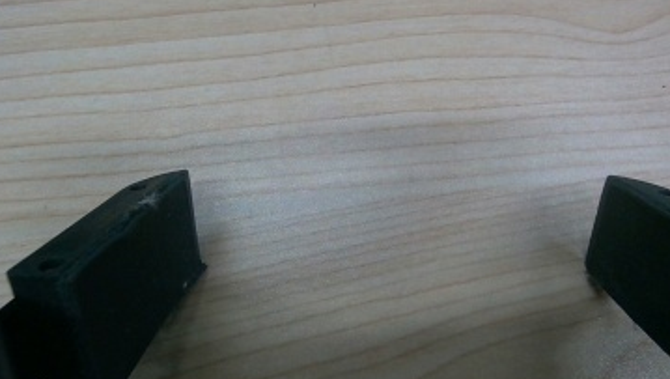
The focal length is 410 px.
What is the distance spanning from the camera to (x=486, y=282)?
95 mm

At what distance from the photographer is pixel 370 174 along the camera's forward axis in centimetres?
10.7

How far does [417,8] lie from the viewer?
0.421ft

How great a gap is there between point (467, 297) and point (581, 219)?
3.7 centimetres

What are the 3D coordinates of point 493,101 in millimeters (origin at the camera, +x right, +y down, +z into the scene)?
(46, -25, 114)

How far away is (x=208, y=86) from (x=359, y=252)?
6.6 cm

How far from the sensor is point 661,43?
11.8 cm

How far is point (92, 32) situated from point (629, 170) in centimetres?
16.5

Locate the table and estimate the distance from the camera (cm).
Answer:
[379, 92], 11.7 cm

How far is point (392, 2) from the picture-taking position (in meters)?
0.130

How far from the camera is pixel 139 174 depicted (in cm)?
11.1

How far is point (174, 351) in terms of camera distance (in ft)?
0.307

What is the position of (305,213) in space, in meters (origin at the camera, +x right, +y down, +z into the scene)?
(-0.007, 0.006, 0.104)

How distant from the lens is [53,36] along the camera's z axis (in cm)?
13.1

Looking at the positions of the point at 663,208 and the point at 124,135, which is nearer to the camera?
the point at 663,208

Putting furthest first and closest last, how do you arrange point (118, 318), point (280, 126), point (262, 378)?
point (280, 126)
point (262, 378)
point (118, 318)

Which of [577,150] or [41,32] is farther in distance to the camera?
[41,32]

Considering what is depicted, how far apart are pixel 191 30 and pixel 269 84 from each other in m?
0.034
